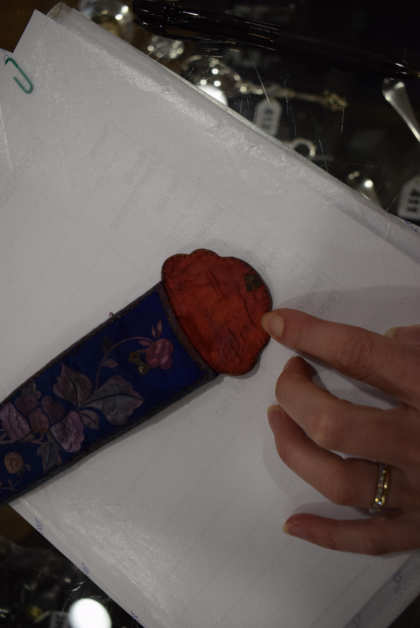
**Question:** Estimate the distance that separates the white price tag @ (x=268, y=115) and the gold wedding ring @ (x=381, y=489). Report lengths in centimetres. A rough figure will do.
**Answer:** 16 centimetres

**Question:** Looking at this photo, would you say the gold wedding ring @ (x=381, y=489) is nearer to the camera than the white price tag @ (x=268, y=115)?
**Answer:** yes

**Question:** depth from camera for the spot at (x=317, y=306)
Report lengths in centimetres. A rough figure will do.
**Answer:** 19 centimetres

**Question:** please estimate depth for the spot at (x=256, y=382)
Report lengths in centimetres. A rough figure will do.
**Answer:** 19 centimetres

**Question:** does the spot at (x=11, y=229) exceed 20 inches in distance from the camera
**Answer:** no

